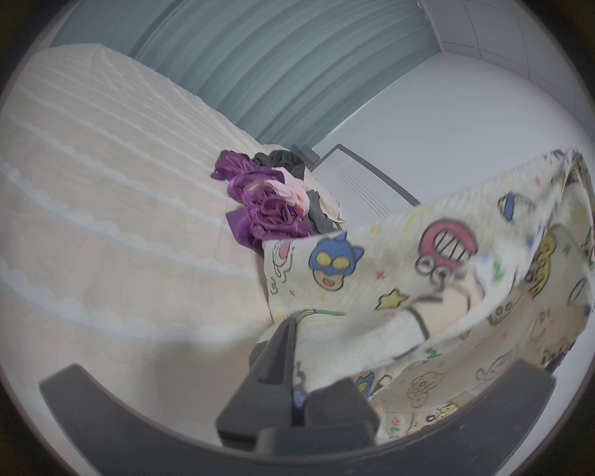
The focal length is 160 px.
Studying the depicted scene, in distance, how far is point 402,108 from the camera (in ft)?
3.10

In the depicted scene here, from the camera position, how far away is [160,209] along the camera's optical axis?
0.501ft

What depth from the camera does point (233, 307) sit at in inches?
6.13

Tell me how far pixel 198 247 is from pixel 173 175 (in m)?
0.14

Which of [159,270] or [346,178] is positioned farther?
[346,178]

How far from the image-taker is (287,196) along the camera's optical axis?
333mm

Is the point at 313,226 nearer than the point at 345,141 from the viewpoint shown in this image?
Yes

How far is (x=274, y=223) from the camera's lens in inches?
9.92

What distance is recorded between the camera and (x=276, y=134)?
135.5cm

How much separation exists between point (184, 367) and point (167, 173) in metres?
0.25

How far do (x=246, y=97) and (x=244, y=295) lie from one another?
144.9cm

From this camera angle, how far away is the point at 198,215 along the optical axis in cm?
19.9

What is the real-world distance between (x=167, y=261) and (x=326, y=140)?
1.68 metres

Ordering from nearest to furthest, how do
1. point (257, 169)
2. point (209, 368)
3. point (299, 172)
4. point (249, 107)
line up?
point (209, 368)
point (257, 169)
point (299, 172)
point (249, 107)

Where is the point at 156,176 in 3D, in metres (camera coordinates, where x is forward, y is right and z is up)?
(0.171, -0.196, 0.086)

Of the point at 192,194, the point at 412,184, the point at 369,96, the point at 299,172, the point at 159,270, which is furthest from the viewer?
the point at 369,96

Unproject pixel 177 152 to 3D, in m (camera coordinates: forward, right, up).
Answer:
(0.239, -0.226, 0.161)

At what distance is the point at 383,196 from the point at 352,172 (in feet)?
1.05

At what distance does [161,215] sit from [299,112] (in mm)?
1571

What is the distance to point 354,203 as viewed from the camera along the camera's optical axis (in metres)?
0.96

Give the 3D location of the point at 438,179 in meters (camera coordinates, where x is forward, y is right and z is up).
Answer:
(0.662, 0.770, 0.318)

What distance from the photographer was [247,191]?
27.6 centimetres
